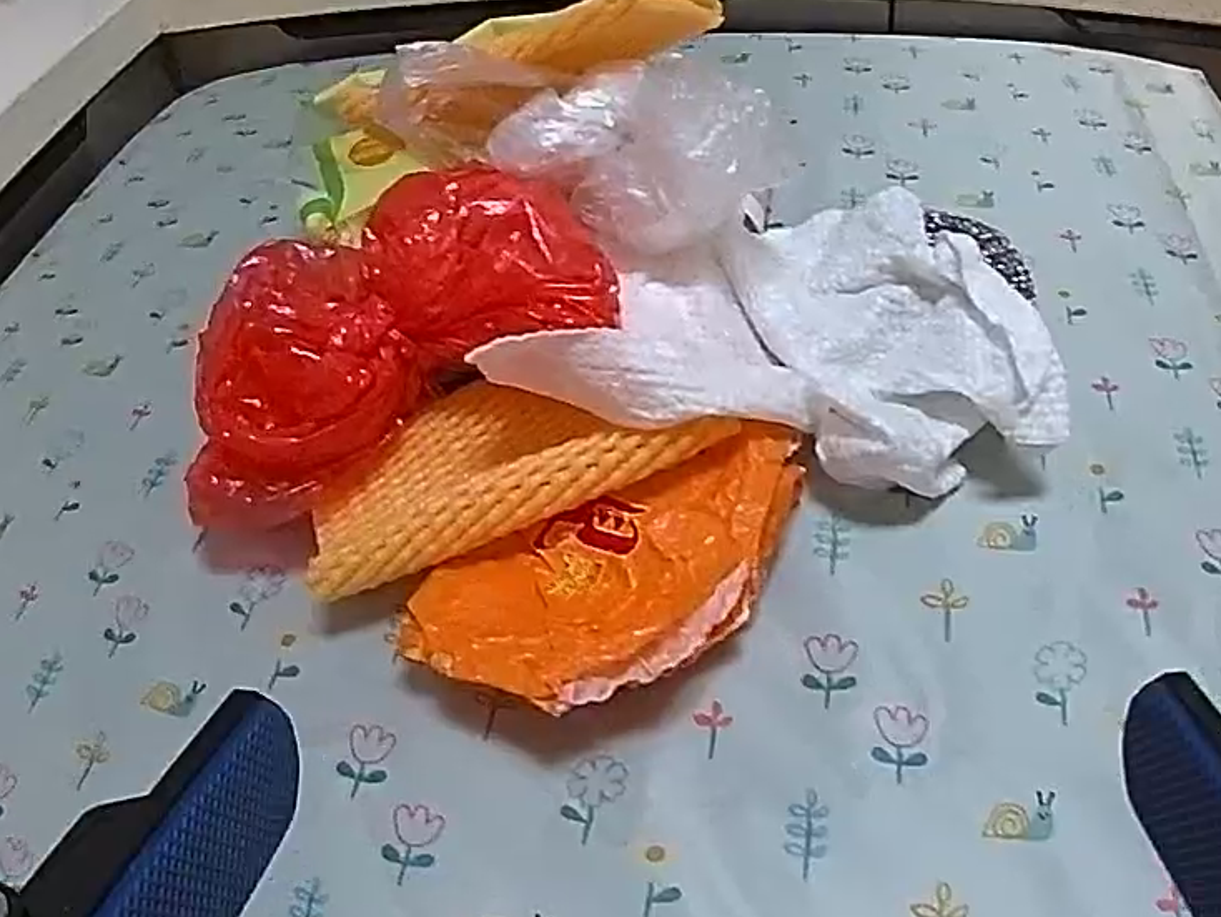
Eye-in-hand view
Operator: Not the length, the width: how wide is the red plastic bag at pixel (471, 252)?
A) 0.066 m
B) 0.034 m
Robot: A) 0.066 m
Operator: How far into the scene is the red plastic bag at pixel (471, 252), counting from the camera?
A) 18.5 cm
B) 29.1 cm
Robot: B) 29.1 cm
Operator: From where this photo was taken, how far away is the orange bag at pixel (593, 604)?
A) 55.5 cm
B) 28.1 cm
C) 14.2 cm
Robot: B) 28.1 cm
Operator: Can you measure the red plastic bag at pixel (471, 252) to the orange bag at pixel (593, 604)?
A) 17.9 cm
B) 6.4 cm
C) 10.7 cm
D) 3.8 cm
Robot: C) 10.7 cm
